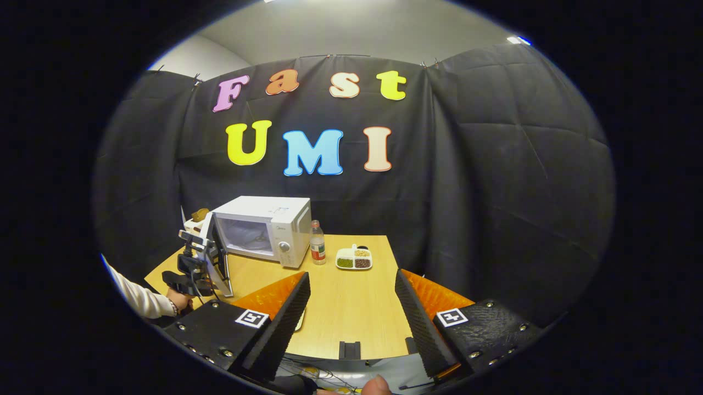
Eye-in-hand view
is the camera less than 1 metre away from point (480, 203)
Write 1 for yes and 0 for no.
1
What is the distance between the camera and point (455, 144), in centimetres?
about 77 centimetres
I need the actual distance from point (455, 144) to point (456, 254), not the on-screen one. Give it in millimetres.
about 647 millimetres
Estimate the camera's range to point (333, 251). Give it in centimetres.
about 79 centimetres
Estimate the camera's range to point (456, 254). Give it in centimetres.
about 73 centimetres
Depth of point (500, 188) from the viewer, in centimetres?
about 52 centimetres
